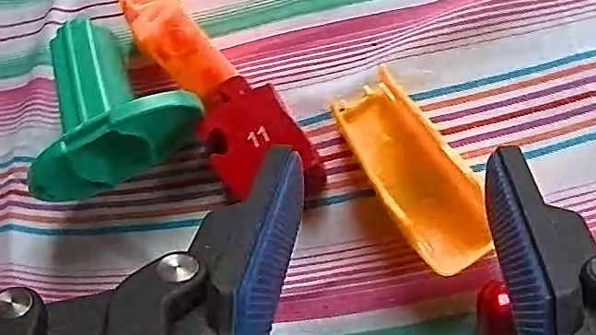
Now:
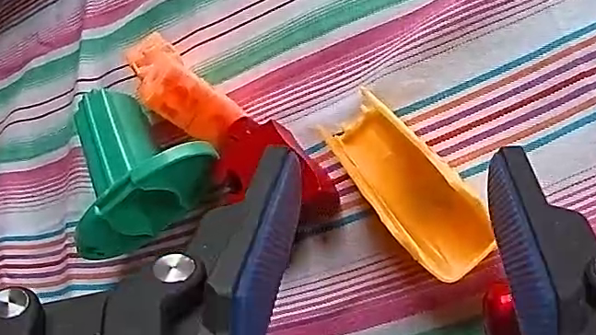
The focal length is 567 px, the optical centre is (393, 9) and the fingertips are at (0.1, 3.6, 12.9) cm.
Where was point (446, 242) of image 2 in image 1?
[440, 234]
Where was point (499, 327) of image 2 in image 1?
[494, 324]
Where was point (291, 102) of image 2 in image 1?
[288, 70]
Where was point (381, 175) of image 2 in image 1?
[378, 159]
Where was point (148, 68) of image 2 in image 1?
[145, 7]
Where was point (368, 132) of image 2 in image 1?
[367, 114]
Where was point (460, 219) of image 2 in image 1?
[455, 214]
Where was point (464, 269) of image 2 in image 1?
[460, 263]
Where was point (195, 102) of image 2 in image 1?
[191, 51]
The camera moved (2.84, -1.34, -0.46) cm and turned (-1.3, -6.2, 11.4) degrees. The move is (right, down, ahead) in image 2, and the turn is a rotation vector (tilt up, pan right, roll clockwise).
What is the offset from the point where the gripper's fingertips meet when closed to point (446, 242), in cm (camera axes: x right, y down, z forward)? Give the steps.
Match in image 1: (440, 234)
Lens distortion: large, but it has little effect on this depth
Corrected for the turn = (440, 234) rotated by (1.3, 6.2, -11.4) degrees = (545, 204)
Parallax in x = 545 − 446 = 99 px
Pixels from centre = 545 − 393 = 152 px
Depth = (focal length × move right − pixels from centre × move ahead) / parallax = (567 × 2.84 − 152 × (-0.46)) / 99 = (1610.28 − (-69.92)) / 99 = 1680.2 / 99 = 17.0 cm
Right of the camera ≈ 1.7 cm
Down from the camera ≈ 7.5 cm
Offset = (right, down, depth) − fingertips = (1.7, 7.5, 17.0) − (0.1, 3.6, 12.9) = (1.6, 3.9, 4.1) cm
Would closing now pinch that exact spot? no
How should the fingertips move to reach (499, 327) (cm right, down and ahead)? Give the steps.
Match in image 1: (494, 324)
Lens distortion: large, but it has little effect on this depth
Corrected for the turn = (494, 324) rotated by (1.3, 6.2, -11.4) degrees = (618, 284)
Parallax in x = 618 − 499 = 119 px
Pixels from centre = 618 − 393 = 225 px
Depth = (focal length × move right − pixels from centre × move ahead) / parallax = (567 × 2.84 − 225 × (-0.46)) / 119 = (1610.28 − (-103.5)) / 119 = 1713.78 / 119 = 14.4 cm
Right of the camera ≈ 3.1 cm
Down from the camera ≈ 9.2 cm
Offset = (right, down, depth) − fingertips = (3.1, 9.2, 14.4) − (0.1, 3.6, 12.9) = (3.0, 5.6, 1.5) cm
Would closing now pinch that exact spot? no
